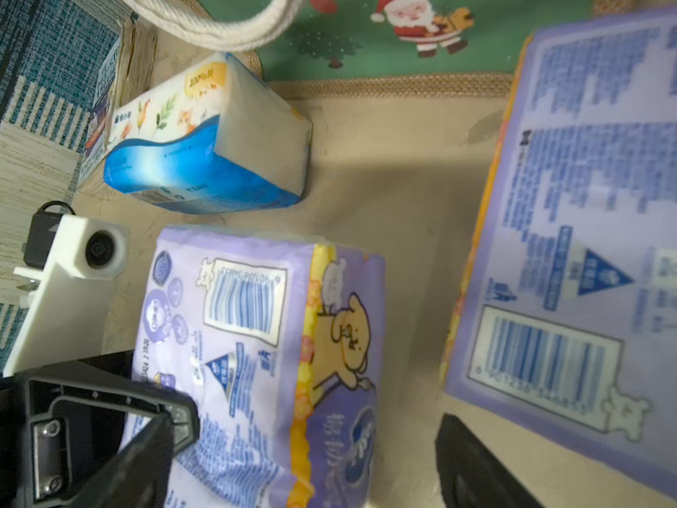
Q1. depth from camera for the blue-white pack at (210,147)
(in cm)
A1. 18.6 centimeters

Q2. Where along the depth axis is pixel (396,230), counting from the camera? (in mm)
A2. 218 millimeters

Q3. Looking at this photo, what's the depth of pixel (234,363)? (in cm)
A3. 12.9 centimeters

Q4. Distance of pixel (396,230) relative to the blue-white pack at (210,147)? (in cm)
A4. 11.7 centimeters

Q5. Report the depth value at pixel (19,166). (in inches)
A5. 19.6 inches

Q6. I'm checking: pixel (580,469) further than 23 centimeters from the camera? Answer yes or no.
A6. no

